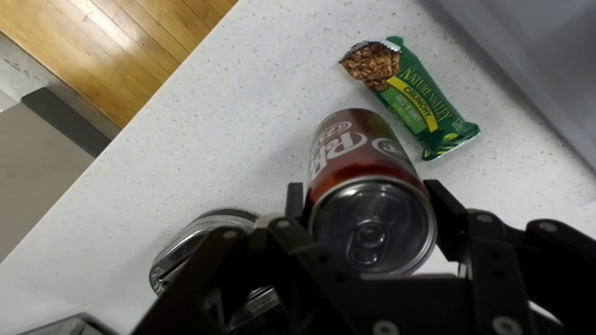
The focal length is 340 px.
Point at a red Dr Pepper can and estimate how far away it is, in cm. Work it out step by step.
Location: (369, 208)
Endpoints: (307, 191), (427, 191)
Size in the image = 427 − 307 = 120 px
Real size ≈ 5.2 cm
Distance from the camera = focal length × real size / size in the image = 340 × 5.2 / 120 = 14.7 cm
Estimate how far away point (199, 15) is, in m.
1.120
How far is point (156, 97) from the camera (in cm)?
33.5
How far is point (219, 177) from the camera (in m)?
0.381
